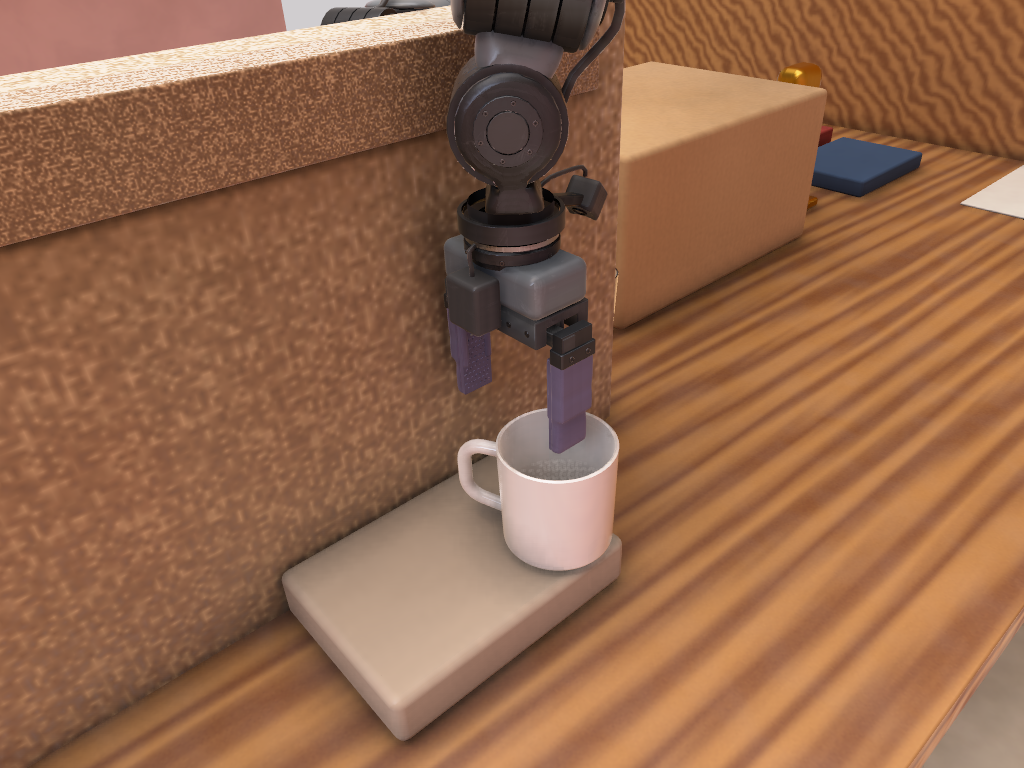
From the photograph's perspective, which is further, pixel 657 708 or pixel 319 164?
pixel 657 708

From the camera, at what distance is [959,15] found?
143.4 cm

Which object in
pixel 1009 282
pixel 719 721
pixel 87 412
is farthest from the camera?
pixel 1009 282

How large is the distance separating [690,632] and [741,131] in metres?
0.653

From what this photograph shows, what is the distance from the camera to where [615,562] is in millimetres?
611

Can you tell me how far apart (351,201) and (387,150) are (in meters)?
0.042

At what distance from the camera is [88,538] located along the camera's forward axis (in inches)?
18.84

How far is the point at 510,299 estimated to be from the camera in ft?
1.619

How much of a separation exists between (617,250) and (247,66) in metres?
0.559

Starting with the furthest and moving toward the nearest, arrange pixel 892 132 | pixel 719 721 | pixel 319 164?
pixel 892 132
pixel 719 721
pixel 319 164

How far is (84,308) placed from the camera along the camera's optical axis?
1.391 feet

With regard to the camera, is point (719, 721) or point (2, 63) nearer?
point (719, 721)

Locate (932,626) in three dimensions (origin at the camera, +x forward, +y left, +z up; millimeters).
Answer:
(580, -315, -182)

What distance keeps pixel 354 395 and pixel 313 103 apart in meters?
0.211

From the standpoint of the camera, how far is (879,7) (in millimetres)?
1531

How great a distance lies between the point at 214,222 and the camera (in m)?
0.454

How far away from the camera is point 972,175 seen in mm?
1395

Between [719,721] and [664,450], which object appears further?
[664,450]

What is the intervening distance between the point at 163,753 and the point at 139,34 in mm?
5587

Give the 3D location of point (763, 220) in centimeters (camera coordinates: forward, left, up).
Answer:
(109.2, -35.5, 23.1)

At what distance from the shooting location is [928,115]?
1541mm

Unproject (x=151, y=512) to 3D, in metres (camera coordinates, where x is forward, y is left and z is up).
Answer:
(0.501, 0.233, -0.083)

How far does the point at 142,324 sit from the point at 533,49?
0.272 metres
